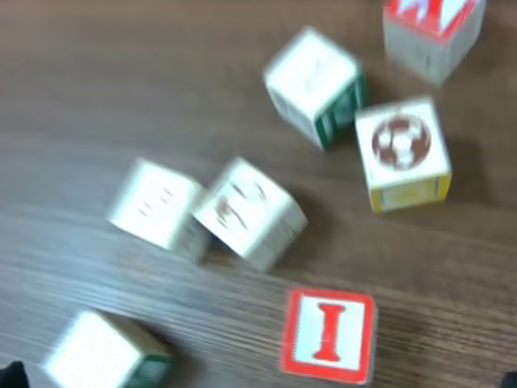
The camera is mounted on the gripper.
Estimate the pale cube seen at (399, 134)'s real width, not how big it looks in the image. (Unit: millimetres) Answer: 30 millimetres wide.
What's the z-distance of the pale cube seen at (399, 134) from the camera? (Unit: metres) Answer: I'd say 0.196 metres.
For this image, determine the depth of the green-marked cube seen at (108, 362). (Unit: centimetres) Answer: I'd estimate 19.8 centimetres.
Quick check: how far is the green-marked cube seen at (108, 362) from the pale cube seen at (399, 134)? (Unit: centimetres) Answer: Around 14.4 centimetres.
